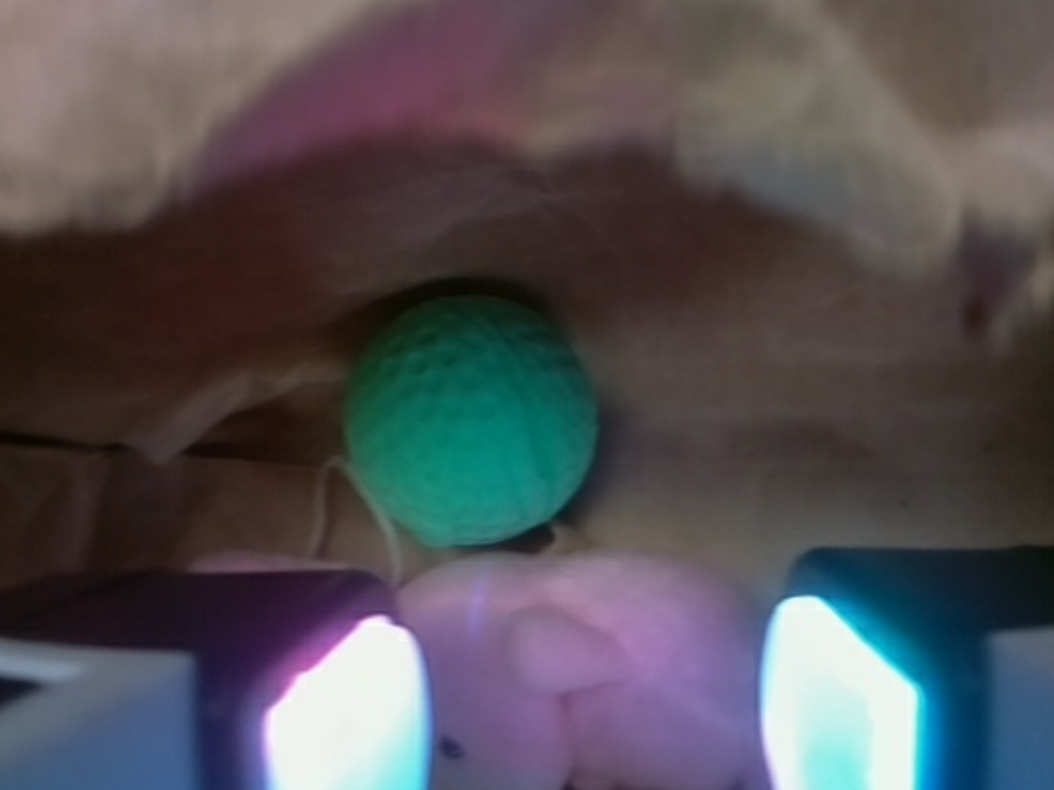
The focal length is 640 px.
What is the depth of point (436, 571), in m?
0.10
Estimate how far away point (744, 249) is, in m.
0.12
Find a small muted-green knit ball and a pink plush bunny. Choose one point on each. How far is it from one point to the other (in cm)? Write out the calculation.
Small muted-green knit ball: pixel (471, 407), depth ≈ 10.0 cm
Pink plush bunny: pixel (590, 669), depth ≈ 8.6 cm
Gap across the image ≈ 4.0 cm
Depth gap = 10.0 − 8.6 = 1.4 cm
Distance = √(gap across the image² + depth gap²) = √(4.0² + 1.4²) = 4.2 cm
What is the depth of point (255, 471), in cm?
13.6
